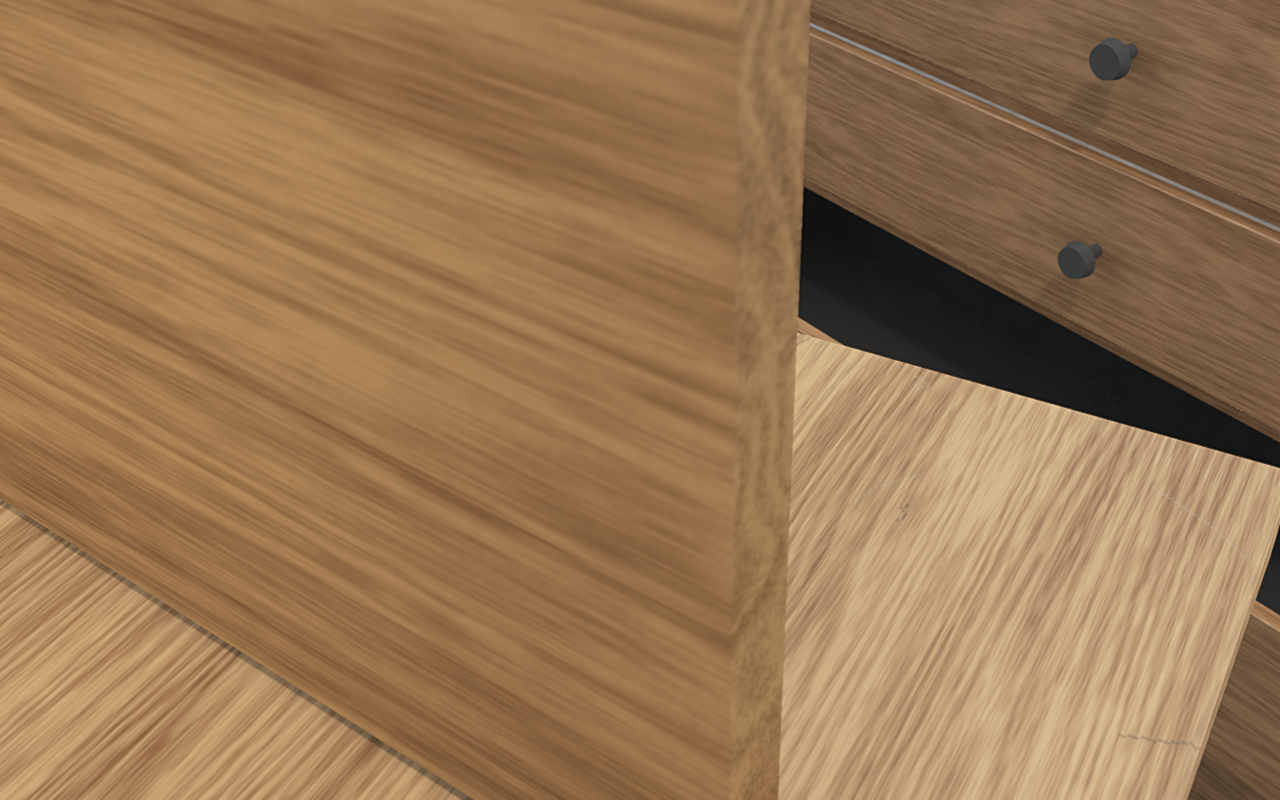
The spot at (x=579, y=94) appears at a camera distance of 0.18 metres.
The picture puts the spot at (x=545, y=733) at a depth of 0.25 metres.
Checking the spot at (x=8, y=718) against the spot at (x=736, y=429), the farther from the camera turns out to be the spot at (x=8, y=718).
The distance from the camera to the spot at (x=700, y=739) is 0.23 metres.
